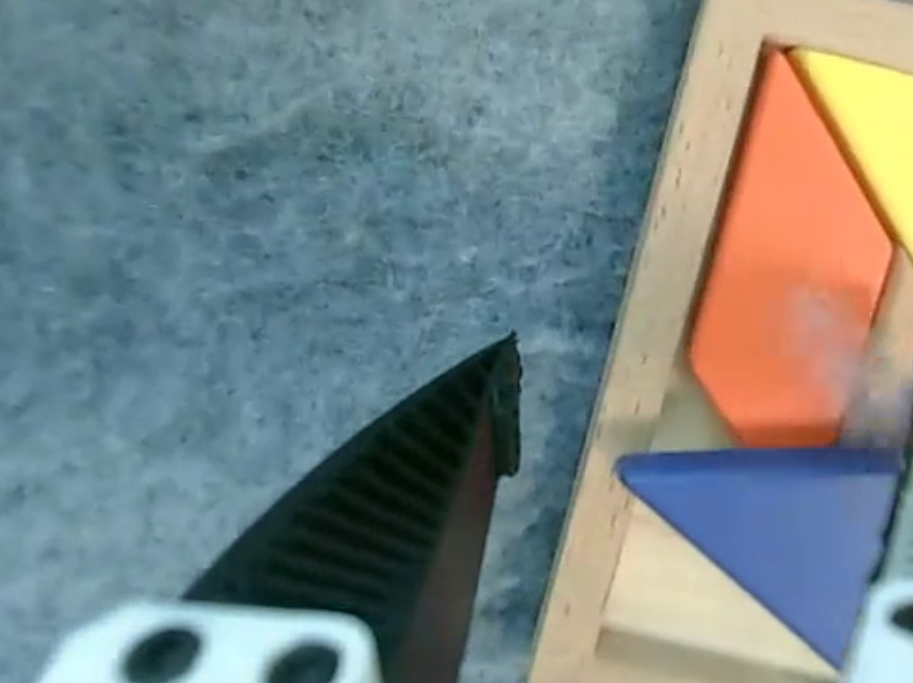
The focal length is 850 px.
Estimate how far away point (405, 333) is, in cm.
14.1
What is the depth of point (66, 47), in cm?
13.5
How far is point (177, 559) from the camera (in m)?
0.146
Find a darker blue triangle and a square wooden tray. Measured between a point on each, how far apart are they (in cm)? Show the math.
Darker blue triangle: at (791, 520), depth ≈ 12.7 cm
Square wooden tray: at (640, 612), depth ≈ 14.2 cm
Gap in the image plane ≈ 2.9 cm
Depth gap = 14.2 - 12.7 = 1.5 cm
Distance = √(gap in the image plane² + depth gap²) = √(2.9² + 1.5²) = 3.3 cm
